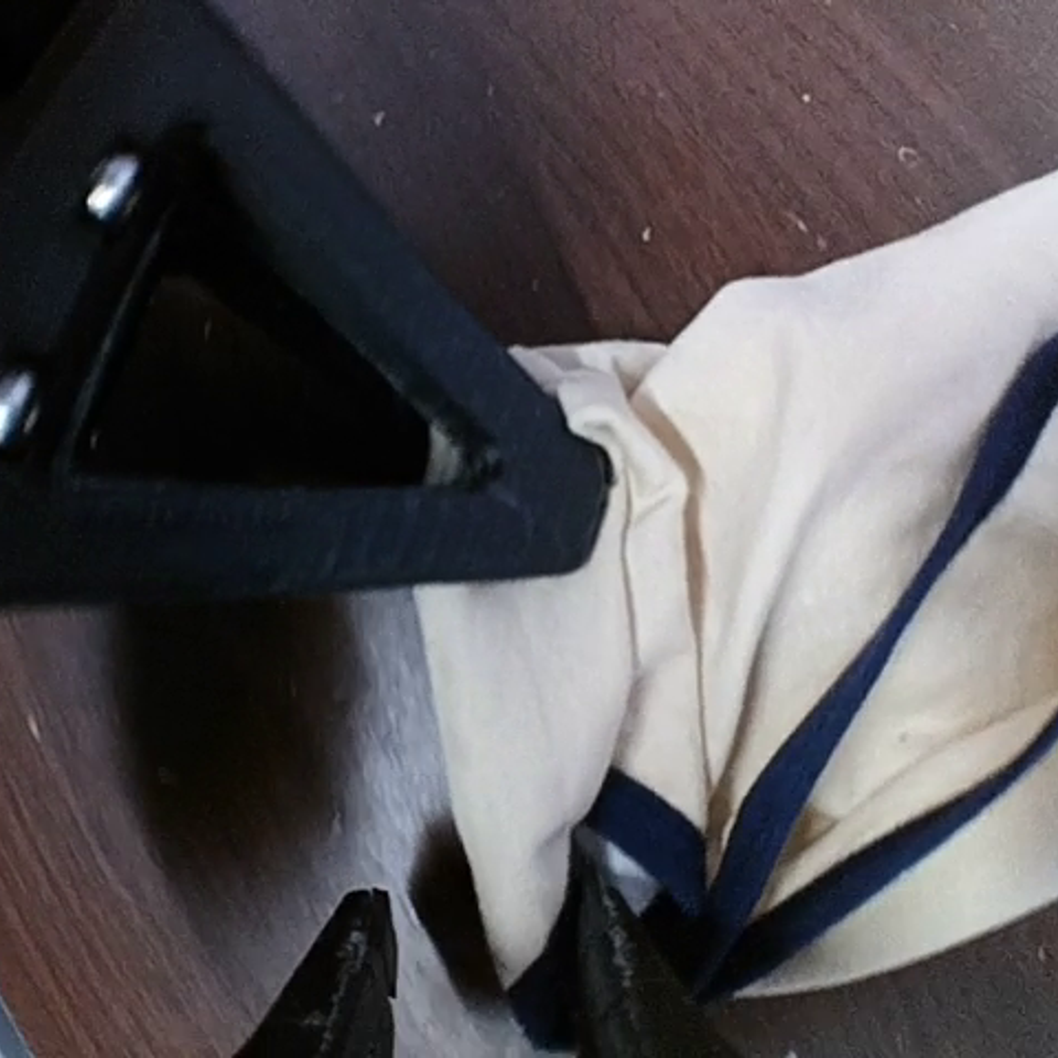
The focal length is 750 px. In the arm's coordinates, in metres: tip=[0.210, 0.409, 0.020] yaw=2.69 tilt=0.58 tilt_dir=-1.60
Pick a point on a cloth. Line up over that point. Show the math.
Cloth: pixel (792, 446)
Spot straight below the gripper: (483, 924)
Error right in the image: about 0.042 m
Error up in the image: about 0.063 m
Image right, in the arm's axes = (cos(yaw), sin(yaw)) = (cos(2.69), sin(2.69)) = (-0.900, 0.436)
Image up, in the arm's axes = (-sin(yaw), cos(yaw)) = (-0.436, -0.900)
Move = error right * image right + error up * image up = 0.042 * (-0.900, 0.436) + 0.063 * (-0.436, -0.900) = (-0.065, -0.038) m
New position = tip + move = (0.210, 0.409) + (-0.065, -0.038) = (0.145, 0.371) m
Distance to move = sqrt((-0.065)^2 + (-0.038)^2) = 0.075 m
Already lined up (within 0.02 m)? 0.075 >= 0.02, so no
